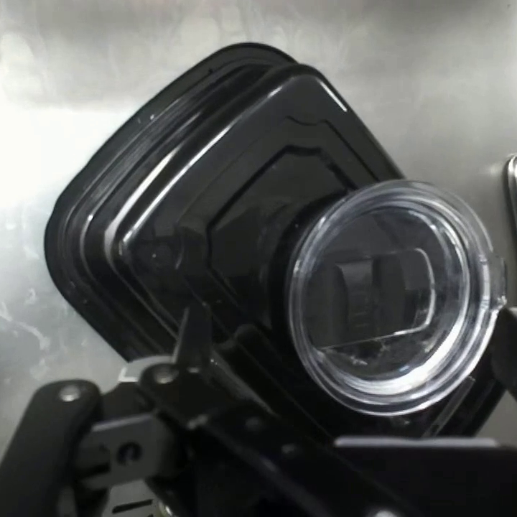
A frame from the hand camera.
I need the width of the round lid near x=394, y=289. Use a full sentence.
In reality, the round lid near x=394, y=289 is 9 cm wide.

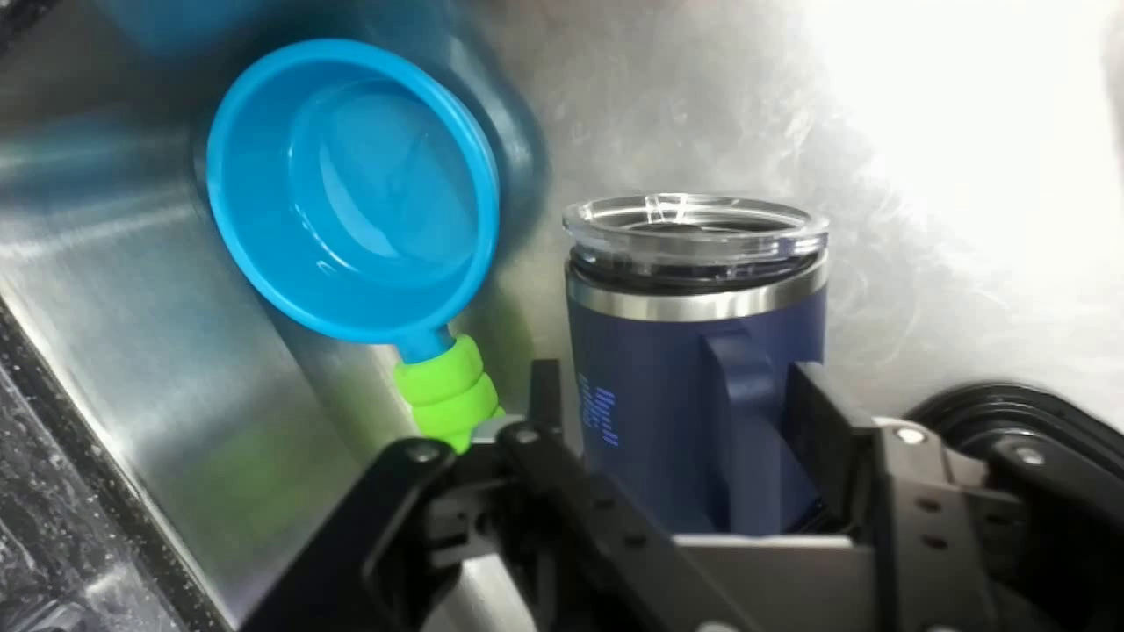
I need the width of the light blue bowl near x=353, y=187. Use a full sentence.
In reality, the light blue bowl near x=353, y=187 is 12 cm wide.

